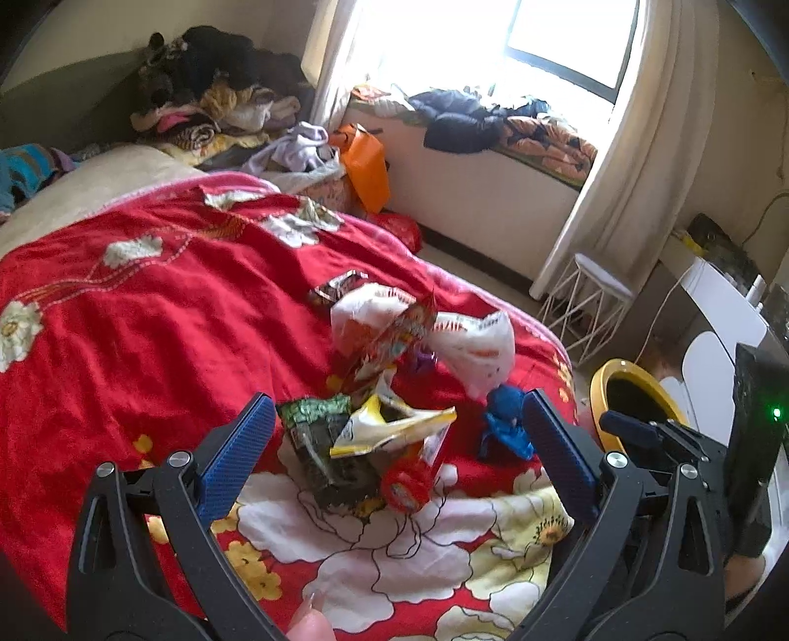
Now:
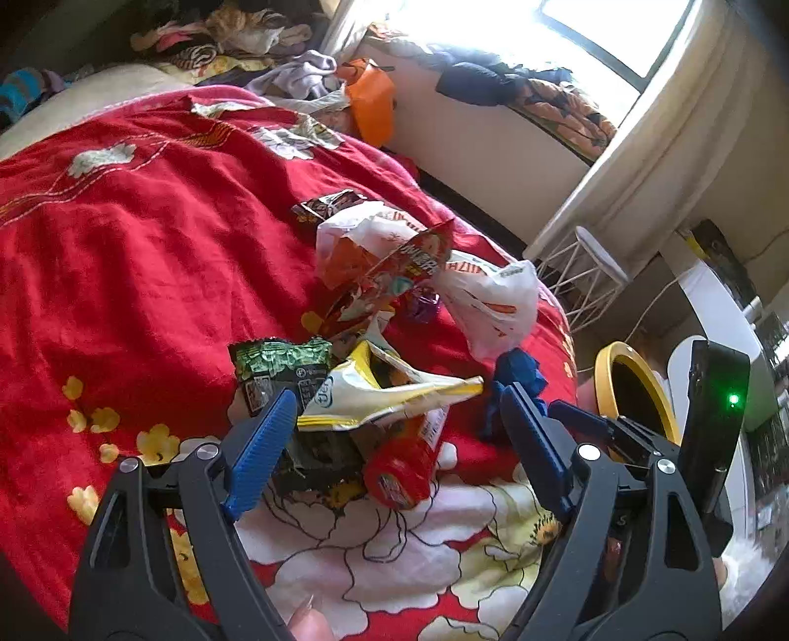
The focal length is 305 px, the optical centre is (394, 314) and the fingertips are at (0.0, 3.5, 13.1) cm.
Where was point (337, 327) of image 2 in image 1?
[355, 385]
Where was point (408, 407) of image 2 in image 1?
[405, 435]
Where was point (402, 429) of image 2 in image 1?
[405, 452]
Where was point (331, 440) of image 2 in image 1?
[354, 464]
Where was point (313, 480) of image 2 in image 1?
[344, 496]
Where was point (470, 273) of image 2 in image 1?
[453, 331]
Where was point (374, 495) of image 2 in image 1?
[391, 505]
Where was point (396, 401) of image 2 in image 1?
[396, 431]
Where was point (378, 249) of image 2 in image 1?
[378, 324]
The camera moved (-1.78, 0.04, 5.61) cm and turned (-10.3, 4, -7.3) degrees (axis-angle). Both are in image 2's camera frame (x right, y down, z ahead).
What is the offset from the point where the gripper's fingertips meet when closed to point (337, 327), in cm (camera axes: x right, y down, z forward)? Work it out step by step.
Match in image 1: (355, 385)
Lens distortion: small
Corrected for the turn = (355, 385) rotated by (10.3, -4, 7.3) degrees = (329, 323)
Parallax in x = 329 - 337 = -8 px, too small to triangulate
Depth ≈ 17.1 cm
Right of the camera = (x - centre x) * depth / focal length = (337 - 394) * 17.1 / 305 = -3.2 cm
Down from the camera = (y - centre y) * depth / focal length = (327 - 314) * 17.1 / 305 = 0.7 cm
Offset = (right, down, depth) - fingertips = (-3.2, 0.7, 17.1) - (0.0, 3.5, 13.1) = (-3.2, -2.8, 4.0) cm
Would the fingertips close on that exact spot? no
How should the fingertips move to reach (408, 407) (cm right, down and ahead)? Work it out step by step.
Match in image 1: (405, 435)
Lens distortion: small
Corrected for the turn = (405, 435) rotated by (10.3, -4, 7.3) degrees = (372, 374)
Parallax in x = 372 - 408 = -36 px
Pixels from centre = 372 - 394 = -22 px
Depth = (focal length * move right - pixels from centre * move ahead) / parallax = (305 * (-1.78) - (-22) * 5.61) / (-36) = (-542.9 - (-123.42)) / (-36) = -419.48 / (-36) = 11.7 cm
Right of the camera = (x - centre x) * depth / focal length = (408 - 394) * 11.7 / 305 = 0.5 cm
Down from the camera = (y - centre y) * depth / focal length = (407 - 314) * 11.7 / 305 = 3.6 cm
Offset = (right, down, depth) - fingertips = (0.5, 3.6, 11.7) - (0.0, 3.5, 13.1) = (0.5, 0.1, -1.4) cm
Would the fingertips close on that exact spot? yes
